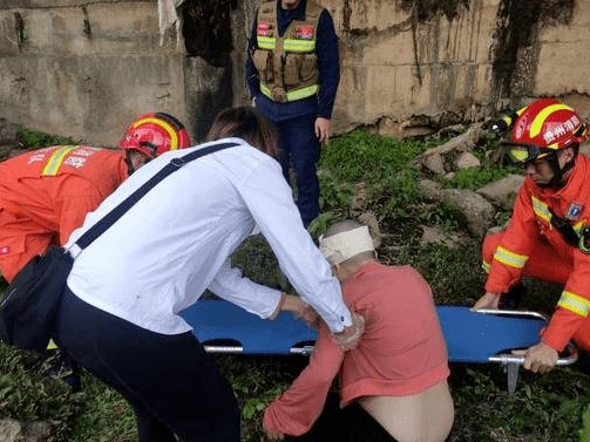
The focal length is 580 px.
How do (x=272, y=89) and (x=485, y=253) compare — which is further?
(x=272, y=89)

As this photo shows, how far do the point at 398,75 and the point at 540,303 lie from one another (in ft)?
9.83

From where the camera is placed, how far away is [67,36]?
22.0 feet

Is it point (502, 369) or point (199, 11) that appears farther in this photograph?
point (199, 11)

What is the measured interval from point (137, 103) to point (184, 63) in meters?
0.79

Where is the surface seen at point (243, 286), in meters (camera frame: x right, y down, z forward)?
(-0.24, 0.30, 2.63)

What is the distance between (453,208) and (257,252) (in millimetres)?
1789

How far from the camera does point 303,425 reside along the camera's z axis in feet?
8.26

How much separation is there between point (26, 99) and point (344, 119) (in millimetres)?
3968

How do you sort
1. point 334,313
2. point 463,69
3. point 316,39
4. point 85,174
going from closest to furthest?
point 334,313, point 85,174, point 316,39, point 463,69

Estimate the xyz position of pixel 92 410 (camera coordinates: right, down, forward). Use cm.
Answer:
(-113, 106, 319)

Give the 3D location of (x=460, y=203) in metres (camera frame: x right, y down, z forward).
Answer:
(1.41, -0.15, 4.96)

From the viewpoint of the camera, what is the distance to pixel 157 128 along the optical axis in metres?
2.98

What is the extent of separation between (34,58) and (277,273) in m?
4.72

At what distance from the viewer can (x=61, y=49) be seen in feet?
22.2

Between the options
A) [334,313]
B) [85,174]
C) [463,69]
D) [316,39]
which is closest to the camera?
[334,313]

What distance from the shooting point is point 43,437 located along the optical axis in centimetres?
289

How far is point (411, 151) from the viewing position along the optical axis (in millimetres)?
6114

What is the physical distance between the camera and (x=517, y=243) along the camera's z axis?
3410 mm

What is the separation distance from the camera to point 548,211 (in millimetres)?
3193

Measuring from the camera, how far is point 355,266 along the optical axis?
2.51m

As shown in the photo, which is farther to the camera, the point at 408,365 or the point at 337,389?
the point at 337,389

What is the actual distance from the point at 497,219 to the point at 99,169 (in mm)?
3358
